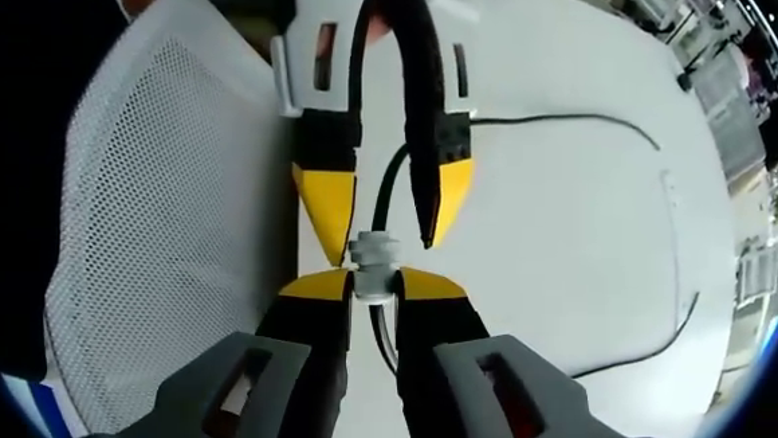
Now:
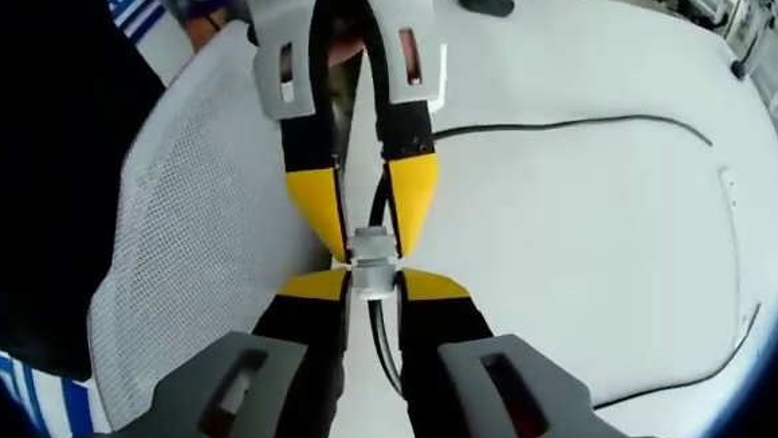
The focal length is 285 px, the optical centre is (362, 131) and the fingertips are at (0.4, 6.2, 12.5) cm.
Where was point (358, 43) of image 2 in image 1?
[386, 38]
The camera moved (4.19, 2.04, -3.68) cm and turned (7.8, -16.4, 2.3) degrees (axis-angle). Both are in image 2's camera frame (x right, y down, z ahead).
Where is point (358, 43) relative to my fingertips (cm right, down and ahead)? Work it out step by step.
Same point in image 1: (386, 38)
Lens distortion: small
Corrected for the turn = (386, 38) rotated by (-7.8, 16.4, -2.3) degrees = (467, 72)
Parallax in x = 467 - 358 = 109 px
Pixels from centre = 467 - 362 = 105 px
Depth = (focal length * move right - pixels from centre * move ahead) / parallax = (285 * 4.19 - 105 * (-3.68)) / 109 = (1194.15 - (-386.4)) / 109 = 1580.55 / 109 = 14.5 cm
Right of the camera = (x - centre x) * depth / focal length = (358 - 362) * 14.5 / 285 = -0.2 cm
Down from the camera = (y - centre y) * depth / focal length = (43 - 131) * 14.5 / 285 = -4.5 cm
Offset = (right, down, depth) - fingertips = (-0.2, -4.5, 14.5) - (0.4, 6.2, 12.5) = (-0.6, -10.7, 2.0) cm
Between the fingers? no
